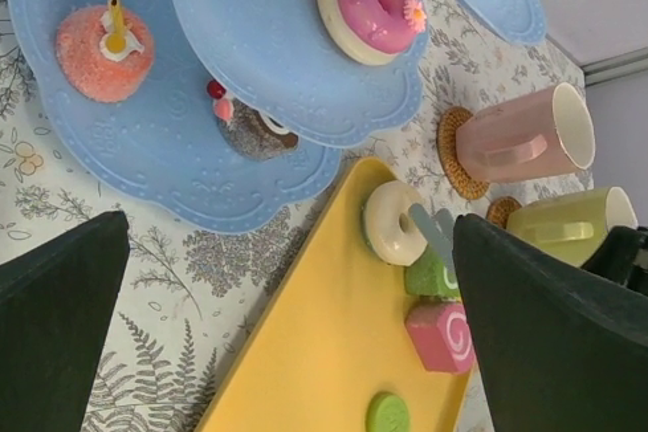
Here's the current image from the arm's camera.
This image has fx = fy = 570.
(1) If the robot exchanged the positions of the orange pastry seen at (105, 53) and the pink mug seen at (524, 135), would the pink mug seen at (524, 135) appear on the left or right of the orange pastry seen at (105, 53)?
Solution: left
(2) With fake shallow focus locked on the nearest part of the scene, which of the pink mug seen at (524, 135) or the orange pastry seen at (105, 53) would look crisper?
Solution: the orange pastry
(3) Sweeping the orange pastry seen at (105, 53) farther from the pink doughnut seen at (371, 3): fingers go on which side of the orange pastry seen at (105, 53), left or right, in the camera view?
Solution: right
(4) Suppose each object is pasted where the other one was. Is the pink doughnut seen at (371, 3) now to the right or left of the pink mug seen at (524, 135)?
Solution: right
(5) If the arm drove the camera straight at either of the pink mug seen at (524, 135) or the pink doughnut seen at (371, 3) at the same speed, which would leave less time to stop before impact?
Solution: the pink doughnut
